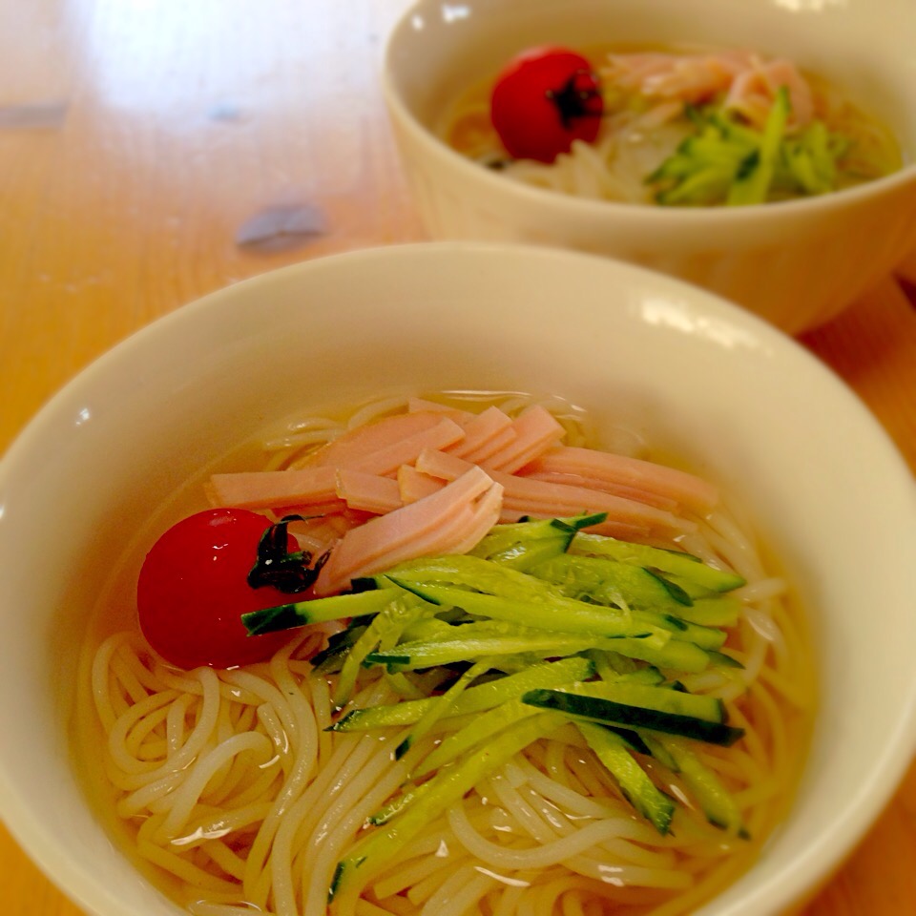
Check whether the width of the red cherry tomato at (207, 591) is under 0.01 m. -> no
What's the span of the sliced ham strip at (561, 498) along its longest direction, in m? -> about 0.051 m
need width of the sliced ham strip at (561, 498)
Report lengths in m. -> about 0.006 m
